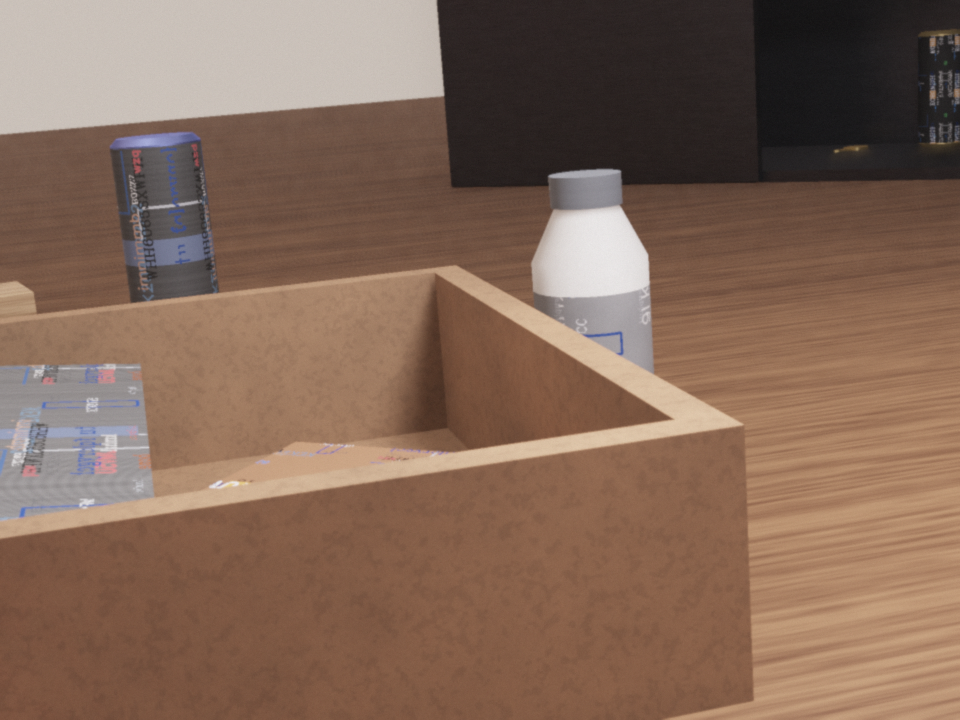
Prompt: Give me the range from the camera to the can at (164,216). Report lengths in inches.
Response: 31.4 inches.

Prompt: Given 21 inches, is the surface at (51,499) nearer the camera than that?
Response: Yes.

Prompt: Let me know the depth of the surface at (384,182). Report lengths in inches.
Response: 73.4 inches.

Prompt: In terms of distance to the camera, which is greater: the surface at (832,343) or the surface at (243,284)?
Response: The surface at (243,284).

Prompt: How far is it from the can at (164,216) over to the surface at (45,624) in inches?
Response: 20.5 inches.

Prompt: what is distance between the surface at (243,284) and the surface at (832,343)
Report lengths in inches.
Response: 20.6 inches.

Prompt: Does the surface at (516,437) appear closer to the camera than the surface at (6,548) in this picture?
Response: No.

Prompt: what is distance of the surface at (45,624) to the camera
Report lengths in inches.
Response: 12.0 inches.

